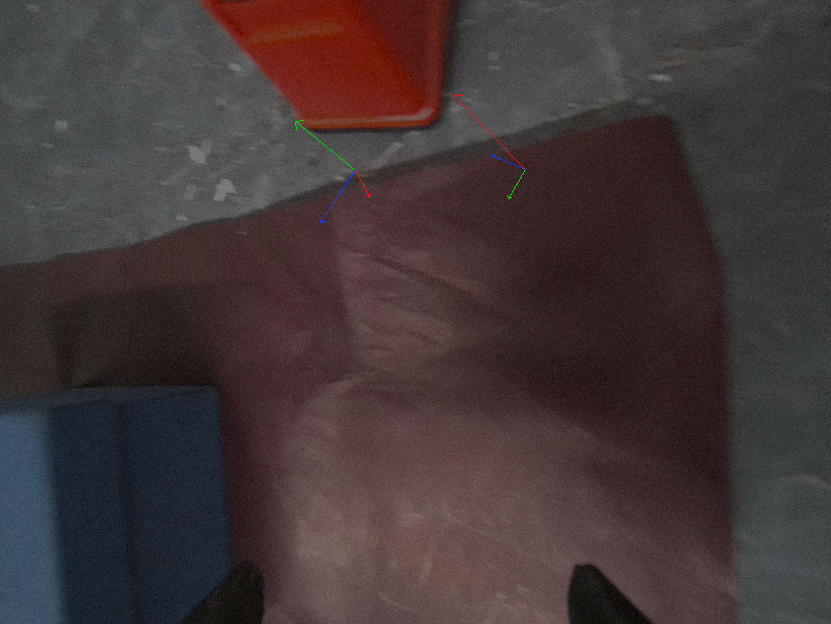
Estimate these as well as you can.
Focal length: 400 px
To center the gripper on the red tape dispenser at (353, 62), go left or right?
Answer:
Left
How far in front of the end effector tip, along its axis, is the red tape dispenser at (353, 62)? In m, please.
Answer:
0.084 m
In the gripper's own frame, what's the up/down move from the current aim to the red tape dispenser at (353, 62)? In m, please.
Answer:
0.108 m up
